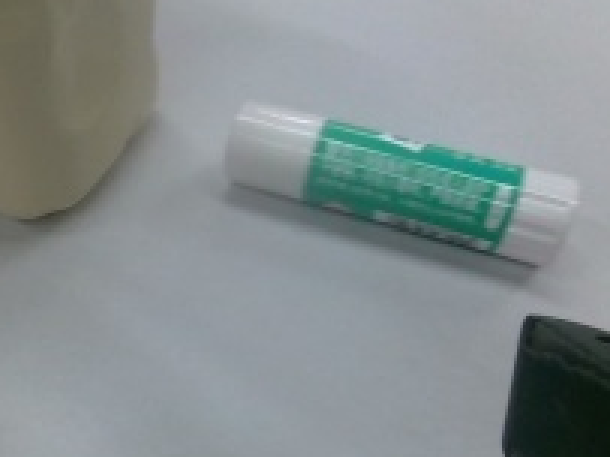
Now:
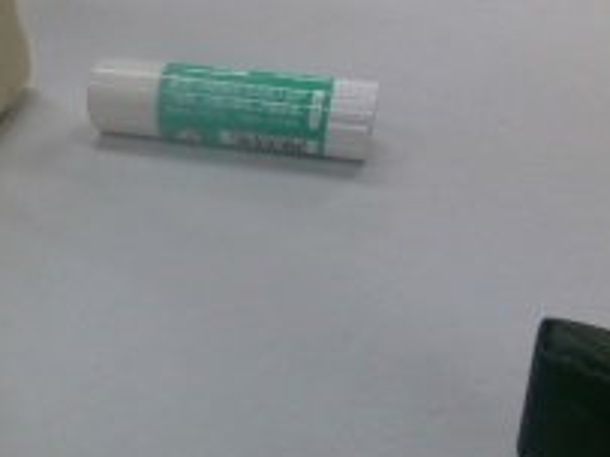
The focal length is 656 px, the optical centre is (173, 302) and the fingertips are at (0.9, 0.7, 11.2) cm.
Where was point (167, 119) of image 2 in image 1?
[316, 189]
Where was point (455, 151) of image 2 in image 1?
out of view
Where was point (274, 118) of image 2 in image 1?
[446, 210]
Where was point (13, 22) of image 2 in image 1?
[148, 49]
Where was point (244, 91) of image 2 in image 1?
[414, 171]
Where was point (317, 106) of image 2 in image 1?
[499, 203]
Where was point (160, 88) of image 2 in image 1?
[314, 152]
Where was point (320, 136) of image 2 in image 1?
[495, 238]
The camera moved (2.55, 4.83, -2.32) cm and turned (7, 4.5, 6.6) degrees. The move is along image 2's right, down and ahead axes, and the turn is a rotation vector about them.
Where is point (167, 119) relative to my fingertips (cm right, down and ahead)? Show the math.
Same point in image 1: (316, 189)
Lens distortion: small
With the camera's turn undone = (316, 189) rotated by (-7, -4.5, -6.6) degrees = (252, 259)
Disparity in y = 259 - 119 = 140 px
Pixels from centre = 259 - 302 = -43 px
Depth = (focal length * move down - pixels from centre * move ahead) / disparity = (656 * 4.83 - (-43) * (-2.32)) / 140 = (3168.48 - 99.76) / 140 = 3068.72 / 140 = 21.9 cm
Right of the camera = (x - centre x) * depth / focal length = (167 - 173) * 21.9 / 656 = -0.2 cm
Down from the camera = (y - centre y) * depth / focal length = (119 - 302) * 21.9 / 656 = -6.1 cm
From the fingertips = (right, down, depth) - fingertips = (-0.2, -6.1, 21.9) - (0.9, 0.7, 11.2) = (-1.1, -6.8, 10.7) cm
If I closed now, would that point be between the fingertips? no
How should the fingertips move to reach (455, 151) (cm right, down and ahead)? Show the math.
Same point in image 1: out of view, so can't triangulate
Depth by eye ≈ 22.1 cm
Right of the camera = (x - centre x) * depth / focal length = (455 - 173) * 22.1 / 656 = 9.5 cm
Down from the camera = (y - centre y) * depth / focal length = (151 - 302) * 22.1 / 656 = -5.1 cm
From the fingertips = (right, down, depth) - fingertips = (9.5, -5.1, 22.1) - (0.9, 0.7, 11.2) = (8.6, -5.8, 10.9) cm
If I closed now, would that point be between the fingertips? no
